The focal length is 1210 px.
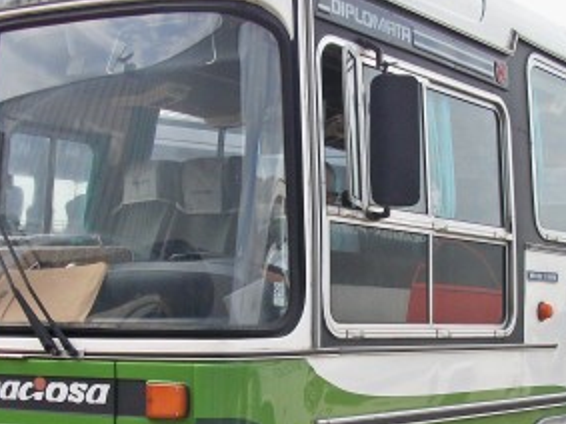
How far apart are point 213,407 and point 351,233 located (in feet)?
3.07

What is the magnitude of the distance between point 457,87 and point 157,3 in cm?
155

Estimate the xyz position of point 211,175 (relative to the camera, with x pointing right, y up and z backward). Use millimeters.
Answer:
(-239, 121, -4051)

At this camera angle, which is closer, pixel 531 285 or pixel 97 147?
pixel 97 147

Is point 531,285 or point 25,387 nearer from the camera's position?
point 25,387

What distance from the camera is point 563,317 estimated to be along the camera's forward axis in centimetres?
587

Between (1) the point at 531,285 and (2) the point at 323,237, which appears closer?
(2) the point at 323,237

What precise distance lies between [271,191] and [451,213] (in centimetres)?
128

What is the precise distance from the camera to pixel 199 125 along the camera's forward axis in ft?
13.5

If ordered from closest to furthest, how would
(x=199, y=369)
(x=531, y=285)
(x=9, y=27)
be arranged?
(x=199, y=369), (x=9, y=27), (x=531, y=285)

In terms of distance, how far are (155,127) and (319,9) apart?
27.6 inches

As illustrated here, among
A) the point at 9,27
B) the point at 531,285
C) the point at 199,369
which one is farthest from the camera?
the point at 531,285

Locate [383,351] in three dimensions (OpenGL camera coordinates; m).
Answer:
(0.37, -0.51, -4.43)

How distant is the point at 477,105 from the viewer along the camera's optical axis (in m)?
5.34

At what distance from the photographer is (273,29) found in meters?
4.09

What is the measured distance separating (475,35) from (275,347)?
6.80 ft

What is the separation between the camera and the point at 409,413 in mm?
4566

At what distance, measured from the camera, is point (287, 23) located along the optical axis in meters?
4.12

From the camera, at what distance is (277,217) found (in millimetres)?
4004

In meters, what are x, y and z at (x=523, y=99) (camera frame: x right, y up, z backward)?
(1.13, 0.53, -5.73)

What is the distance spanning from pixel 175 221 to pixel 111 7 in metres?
0.80

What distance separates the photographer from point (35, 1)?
442cm

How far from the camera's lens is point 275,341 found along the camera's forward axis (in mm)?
3896
